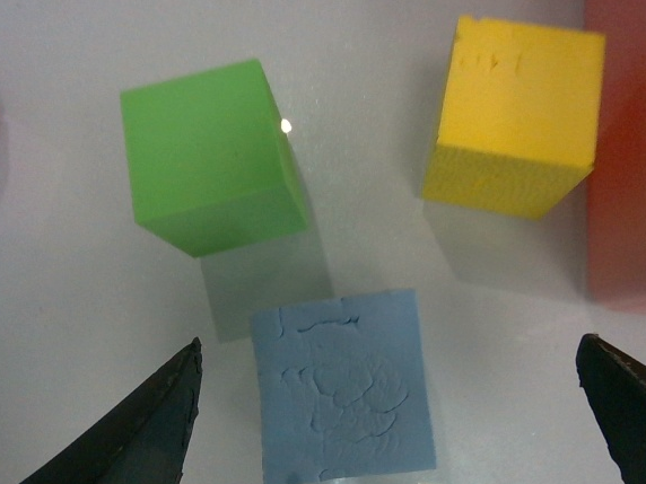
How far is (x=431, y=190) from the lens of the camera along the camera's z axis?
8.68 inches

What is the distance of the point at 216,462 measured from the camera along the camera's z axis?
217 millimetres

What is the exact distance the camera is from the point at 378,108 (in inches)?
10.02

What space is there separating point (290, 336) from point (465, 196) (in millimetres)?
114

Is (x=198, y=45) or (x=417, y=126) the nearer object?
(x=417, y=126)

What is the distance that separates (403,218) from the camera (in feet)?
0.78

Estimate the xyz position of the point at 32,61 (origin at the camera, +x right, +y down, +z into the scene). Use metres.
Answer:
(-0.182, -0.113, 0.285)

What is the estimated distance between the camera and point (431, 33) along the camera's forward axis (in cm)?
26.3

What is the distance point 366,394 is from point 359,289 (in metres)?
0.08

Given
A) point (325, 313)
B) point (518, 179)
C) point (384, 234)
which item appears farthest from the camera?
point (384, 234)

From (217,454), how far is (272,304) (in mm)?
77

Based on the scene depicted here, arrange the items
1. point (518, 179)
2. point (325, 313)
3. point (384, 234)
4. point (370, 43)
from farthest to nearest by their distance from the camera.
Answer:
point (370, 43) > point (384, 234) > point (518, 179) > point (325, 313)

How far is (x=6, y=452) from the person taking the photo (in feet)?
0.75

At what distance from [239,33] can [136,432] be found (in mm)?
258

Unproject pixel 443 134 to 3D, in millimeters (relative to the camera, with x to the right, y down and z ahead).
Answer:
(48, -43, 177)

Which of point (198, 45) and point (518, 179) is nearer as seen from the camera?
point (518, 179)

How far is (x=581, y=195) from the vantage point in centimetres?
22.9

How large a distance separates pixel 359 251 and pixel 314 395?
0.10m

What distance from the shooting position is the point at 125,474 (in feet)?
0.23

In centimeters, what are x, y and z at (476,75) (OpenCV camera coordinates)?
(6.3, -6.9, 18.3)

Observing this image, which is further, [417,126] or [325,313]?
[417,126]

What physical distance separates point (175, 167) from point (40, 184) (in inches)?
5.15

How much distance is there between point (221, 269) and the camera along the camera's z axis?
0.24 meters
